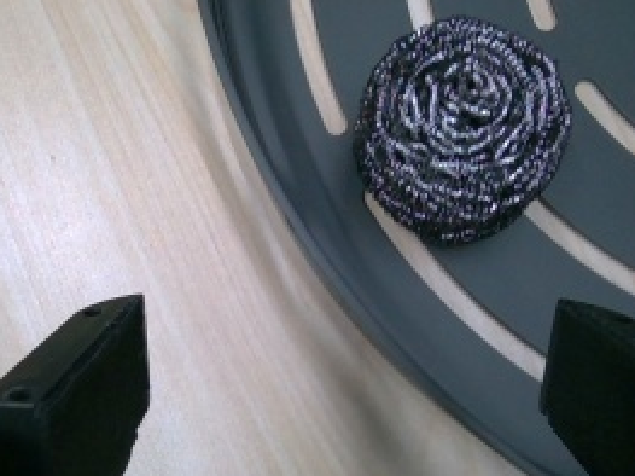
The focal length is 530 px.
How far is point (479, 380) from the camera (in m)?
0.168
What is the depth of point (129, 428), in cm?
8.8
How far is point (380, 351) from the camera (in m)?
0.172
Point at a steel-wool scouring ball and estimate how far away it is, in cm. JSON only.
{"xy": [464, 129], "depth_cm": 13.6}
